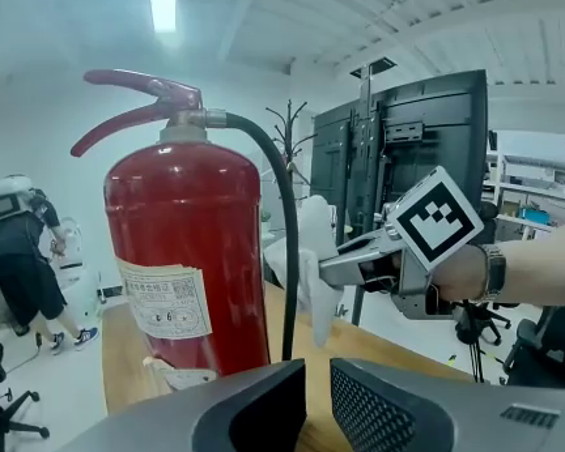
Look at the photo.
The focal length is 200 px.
From where this photo was taken, how far away is the spot at pixel (202, 200)? I need it in millimeters. Number only.
=> 119
From where this photo was taken, how far away is the spot at pixel (298, 123)? I need it in millimeters. Number only.
=> 2540
From where this photo was taken, how far away is the spot at pixel (139, 234)? I need it in millimeters. Number only.
=> 111
